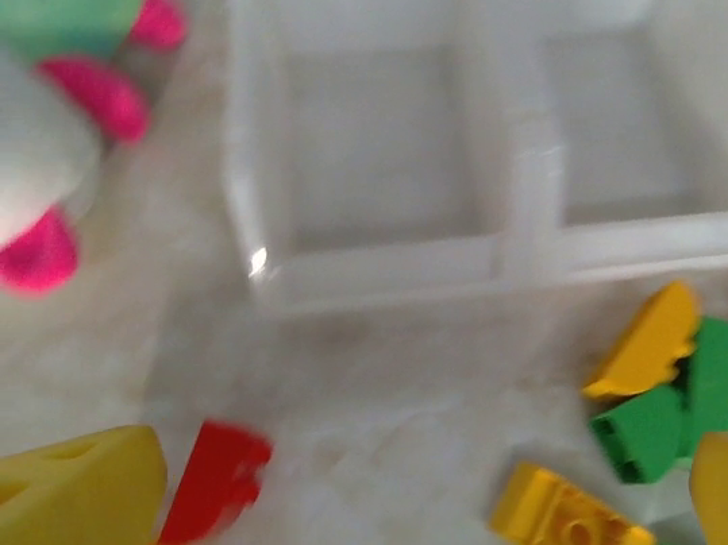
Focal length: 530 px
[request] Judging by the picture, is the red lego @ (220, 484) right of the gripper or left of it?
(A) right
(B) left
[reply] B
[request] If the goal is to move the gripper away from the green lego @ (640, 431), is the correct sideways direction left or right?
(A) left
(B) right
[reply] A
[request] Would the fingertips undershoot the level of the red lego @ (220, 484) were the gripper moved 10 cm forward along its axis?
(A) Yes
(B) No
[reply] B
